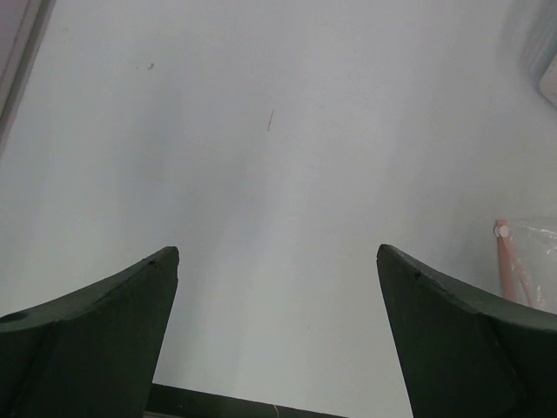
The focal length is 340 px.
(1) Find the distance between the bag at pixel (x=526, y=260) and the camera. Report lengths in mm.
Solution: 466 mm or so.
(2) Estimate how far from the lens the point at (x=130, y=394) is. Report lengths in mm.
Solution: It's roughly 101 mm from the lens.
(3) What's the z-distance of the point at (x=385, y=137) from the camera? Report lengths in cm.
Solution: Its depth is about 41.4 cm.
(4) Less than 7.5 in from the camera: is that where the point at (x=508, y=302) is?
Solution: yes
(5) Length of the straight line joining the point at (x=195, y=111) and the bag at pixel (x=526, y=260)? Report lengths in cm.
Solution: It's about 47.8 cm.
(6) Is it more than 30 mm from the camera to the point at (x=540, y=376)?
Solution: yes
